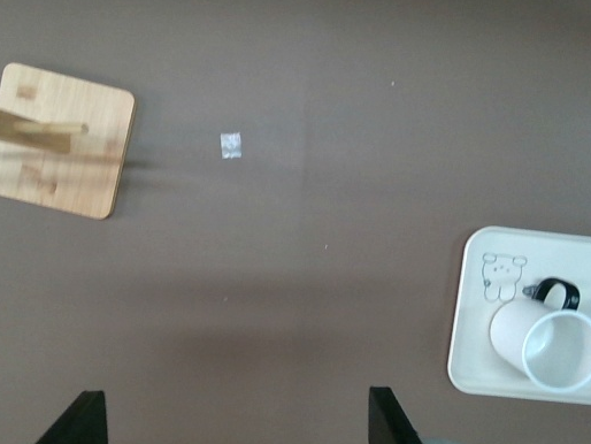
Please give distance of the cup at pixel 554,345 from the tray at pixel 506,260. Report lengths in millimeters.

Roughly 130 millimeters in a straight line.

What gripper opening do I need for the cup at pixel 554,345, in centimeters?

That'd be about 9.8 centimeters.

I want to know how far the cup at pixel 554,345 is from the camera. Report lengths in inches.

It's 22.8 inches away.

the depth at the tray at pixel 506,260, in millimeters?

Roughly 576 millimeters.

